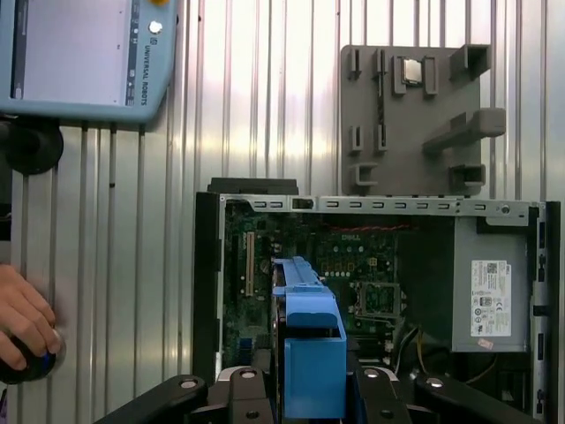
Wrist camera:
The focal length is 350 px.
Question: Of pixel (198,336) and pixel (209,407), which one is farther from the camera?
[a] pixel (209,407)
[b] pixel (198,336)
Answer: b

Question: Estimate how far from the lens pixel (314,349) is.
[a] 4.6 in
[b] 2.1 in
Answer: a

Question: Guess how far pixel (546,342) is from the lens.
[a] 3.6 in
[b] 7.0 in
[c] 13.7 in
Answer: c

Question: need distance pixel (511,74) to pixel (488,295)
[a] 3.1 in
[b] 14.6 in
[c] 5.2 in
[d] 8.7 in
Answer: b

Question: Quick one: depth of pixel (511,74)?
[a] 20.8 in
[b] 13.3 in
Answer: a

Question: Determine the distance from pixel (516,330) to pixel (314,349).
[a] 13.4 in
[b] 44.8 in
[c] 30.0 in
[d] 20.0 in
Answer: a

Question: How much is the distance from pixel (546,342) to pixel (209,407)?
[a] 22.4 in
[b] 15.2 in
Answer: b

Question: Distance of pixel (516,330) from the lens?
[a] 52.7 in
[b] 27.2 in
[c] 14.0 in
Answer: c

